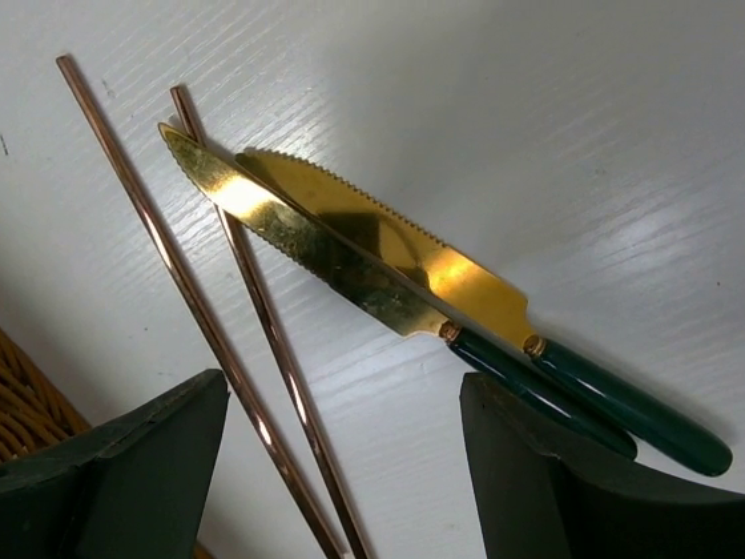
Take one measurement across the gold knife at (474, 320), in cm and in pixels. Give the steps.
Physical size ≈ 21.9 cm
Edges: (161, 125), (719, 473)
Size in the image = √((719 - 161)² + (473 - 125)²) = 658 px
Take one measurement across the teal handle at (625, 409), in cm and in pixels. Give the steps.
Physical size ≈ 1.5 cm
Edges: (616, 425), (637, 388)
Size in the image = √((637 - 616)² + (425 - 388)²) = 43 px
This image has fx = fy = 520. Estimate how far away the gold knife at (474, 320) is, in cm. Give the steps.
Distance = focal length × physical size / size in the image = 520 × 21.9 / 658 = 17.3 cm
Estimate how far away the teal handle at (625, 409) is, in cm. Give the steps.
Distance = focal length × physical size / size in the image = 520 × 1.5 / 43 = 18.1 cm
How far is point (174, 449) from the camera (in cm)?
10.9
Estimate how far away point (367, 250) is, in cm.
17.0
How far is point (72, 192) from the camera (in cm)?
18.0
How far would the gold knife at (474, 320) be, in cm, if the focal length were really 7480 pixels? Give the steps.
Distance = focal length × physical size / size in the image = 7480 × 21.9 / 658 = 249.0 cm
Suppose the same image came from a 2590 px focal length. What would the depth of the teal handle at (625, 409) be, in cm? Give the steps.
Distance = focal length × physical size / size in the image = 2590 × 1.5 / 43 = 90.3 cm
